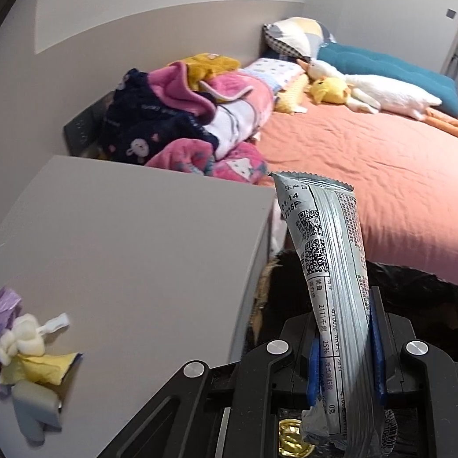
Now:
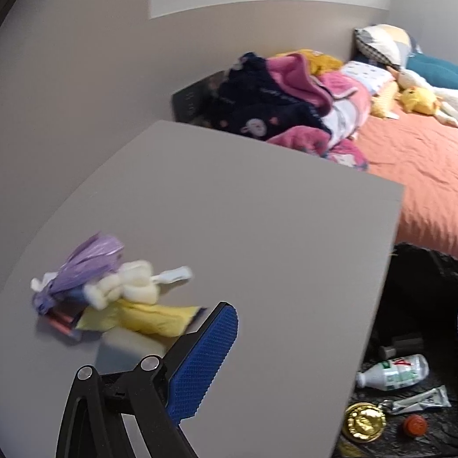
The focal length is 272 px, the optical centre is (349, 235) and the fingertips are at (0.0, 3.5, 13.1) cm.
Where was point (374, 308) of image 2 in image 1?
[234, 330]
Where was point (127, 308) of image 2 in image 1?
[25, 361]
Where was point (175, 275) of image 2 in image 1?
[56, 323]
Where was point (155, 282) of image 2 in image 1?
[41, 333]
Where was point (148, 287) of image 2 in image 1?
[34, 340]
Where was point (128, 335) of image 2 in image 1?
[29, 387]
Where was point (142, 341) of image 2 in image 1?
[40, 391]
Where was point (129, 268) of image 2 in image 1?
[18, 324]
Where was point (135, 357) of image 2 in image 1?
[36, 407]
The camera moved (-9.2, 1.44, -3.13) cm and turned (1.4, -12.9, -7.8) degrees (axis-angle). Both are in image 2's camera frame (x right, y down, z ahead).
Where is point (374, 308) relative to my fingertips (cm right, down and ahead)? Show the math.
Match in image 1: (234, 330)
Lens distortion: too large to triangulate
Depth ≈ 25.8 cm
Right of the camera ≈ 2.4 cm
Down from the camera ≈ 7.1 cm
From the fingertips = (right, down, depth) − fingertips = (2.4, 7.1, 25.8) − (0.0, 3.5, 13.1) = (2.4, 3.6, 12.7) cm
Would the fingertips close on that exact spot? no
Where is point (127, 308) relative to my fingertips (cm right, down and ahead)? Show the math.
Match in image 1: (25, 361)
Lens distortion: too large to triangulate
Depth ≈ 17.1 cm
Right of the camera ≈ -19.3 cm
Down from the camera ≈ 6.4 cm
From the fingertips = (right, down, depth) − fingertips = (-19.3, 6.4, 17.1) − (0.0, 3.5, 13.1) = (-19.3, 2.9, 4.0) cm
Would the fingertips close on that exact spot? no
